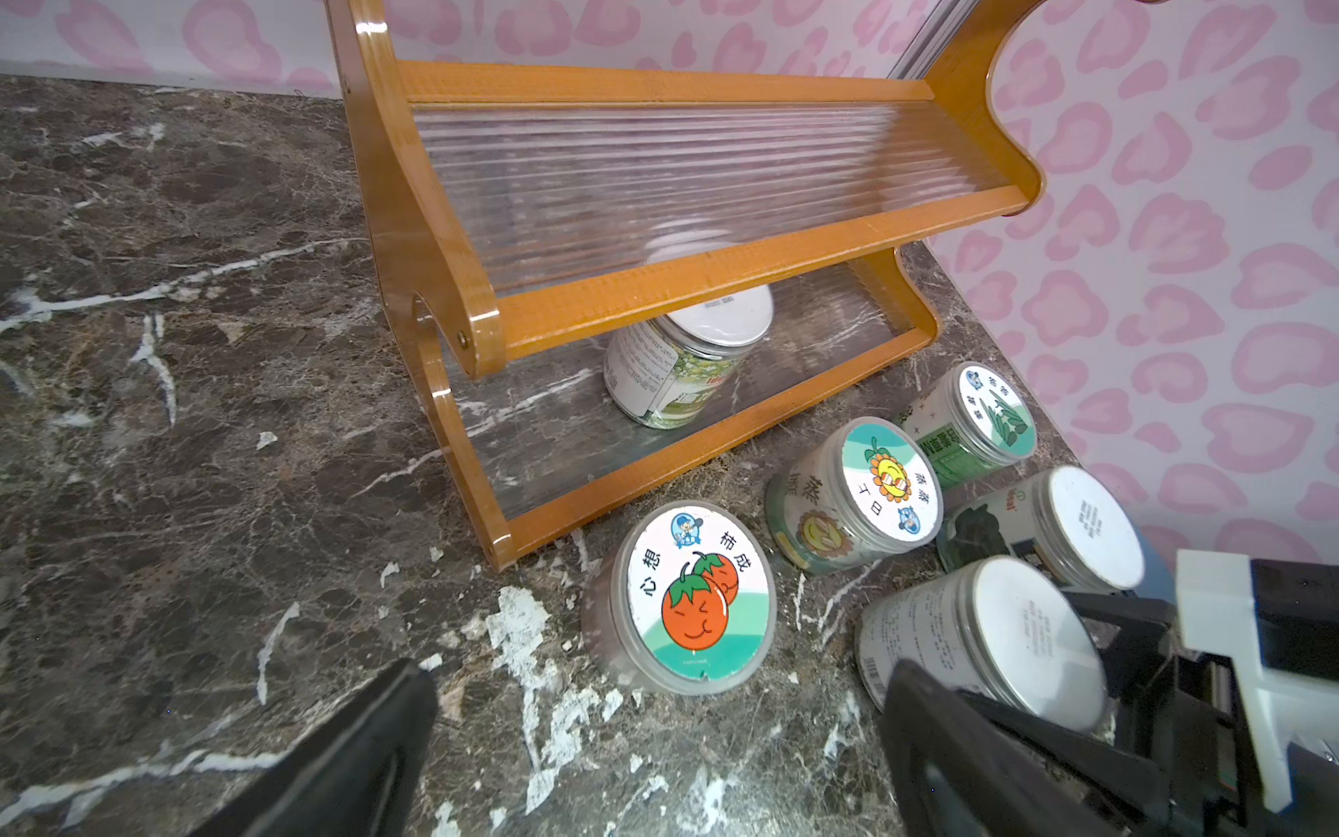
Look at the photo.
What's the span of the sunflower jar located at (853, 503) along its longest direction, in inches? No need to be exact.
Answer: 5
